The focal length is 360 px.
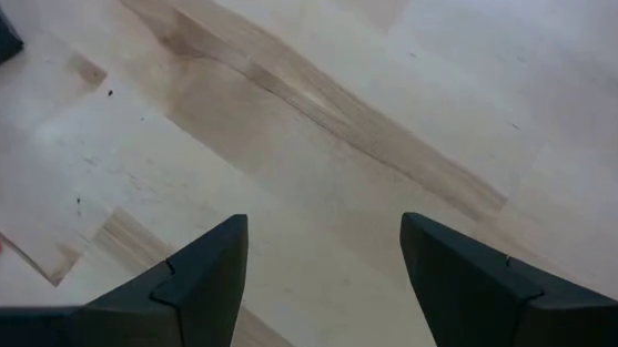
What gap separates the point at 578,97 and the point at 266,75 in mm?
137

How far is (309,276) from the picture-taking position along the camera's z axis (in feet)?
0.49

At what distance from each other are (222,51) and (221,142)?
0.04 metres

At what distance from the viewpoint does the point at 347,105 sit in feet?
0.53

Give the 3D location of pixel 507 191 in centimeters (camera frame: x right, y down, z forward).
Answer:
(8.4, 0.7, 15.5)

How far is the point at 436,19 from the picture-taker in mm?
166

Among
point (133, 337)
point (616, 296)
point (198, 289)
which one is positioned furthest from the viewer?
point (616, 296)

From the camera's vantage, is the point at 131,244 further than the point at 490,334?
Yes

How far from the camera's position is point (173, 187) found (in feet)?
0.52

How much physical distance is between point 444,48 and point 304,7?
6.7cm

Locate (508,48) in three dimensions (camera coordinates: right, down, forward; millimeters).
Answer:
(89, -56, 163)

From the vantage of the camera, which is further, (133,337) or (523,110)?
(523,110)

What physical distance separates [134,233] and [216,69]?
82 millimetres

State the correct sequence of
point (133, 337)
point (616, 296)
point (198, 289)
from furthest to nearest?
point (616, 296), point (198, 289), point (133, 337)

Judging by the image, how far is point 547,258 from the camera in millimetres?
150

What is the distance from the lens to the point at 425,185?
15.6 centimetres

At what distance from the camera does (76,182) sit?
0.16m

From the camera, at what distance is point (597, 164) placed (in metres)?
0.15

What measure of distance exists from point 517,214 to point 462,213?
0.075 ft

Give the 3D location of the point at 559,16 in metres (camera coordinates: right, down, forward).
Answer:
(0.113, -0.071, 0.164)

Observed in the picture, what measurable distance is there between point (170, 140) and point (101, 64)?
0.05 meters

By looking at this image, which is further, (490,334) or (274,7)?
(274,7)

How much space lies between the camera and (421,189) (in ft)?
0.51
